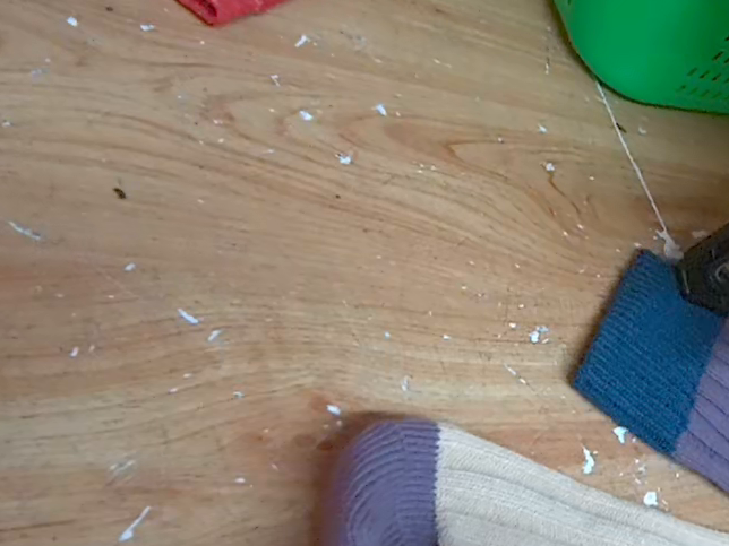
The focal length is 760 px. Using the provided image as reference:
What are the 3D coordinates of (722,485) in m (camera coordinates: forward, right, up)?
(0.231, 0.118, -0.066)

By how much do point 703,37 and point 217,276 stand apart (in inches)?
7.72

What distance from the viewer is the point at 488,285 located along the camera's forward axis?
255 mm

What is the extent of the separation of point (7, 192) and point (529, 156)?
0.528 ft

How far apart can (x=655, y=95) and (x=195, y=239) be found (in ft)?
0.656

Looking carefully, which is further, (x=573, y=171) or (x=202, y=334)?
(x=573, y=171)

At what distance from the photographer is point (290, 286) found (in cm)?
23.4

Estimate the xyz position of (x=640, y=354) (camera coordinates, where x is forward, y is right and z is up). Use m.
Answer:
(0.251, 0.094, -0.025)

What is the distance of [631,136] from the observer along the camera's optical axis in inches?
12.72

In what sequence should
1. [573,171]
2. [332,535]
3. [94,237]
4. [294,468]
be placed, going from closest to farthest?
[332,535]
[294,468]
[94,237]
[573,171]

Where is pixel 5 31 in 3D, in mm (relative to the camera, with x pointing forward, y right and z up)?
(256, -88, 58)

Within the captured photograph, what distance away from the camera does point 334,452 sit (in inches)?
8.24

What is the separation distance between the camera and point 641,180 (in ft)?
1.014

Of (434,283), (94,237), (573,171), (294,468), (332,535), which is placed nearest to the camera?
(332,535)

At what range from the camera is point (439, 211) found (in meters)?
0.266

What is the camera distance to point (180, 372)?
0.212 metres

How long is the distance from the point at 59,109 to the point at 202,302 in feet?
0.205

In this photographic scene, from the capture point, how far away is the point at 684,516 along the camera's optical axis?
0.737 ft

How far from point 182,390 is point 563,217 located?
0.144 metres

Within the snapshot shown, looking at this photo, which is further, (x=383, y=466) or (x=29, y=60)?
(x=29, y=60)

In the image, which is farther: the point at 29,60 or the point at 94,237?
the point at 29,60

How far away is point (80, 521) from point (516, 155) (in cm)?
18.3

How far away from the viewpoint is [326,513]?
0.628 ft
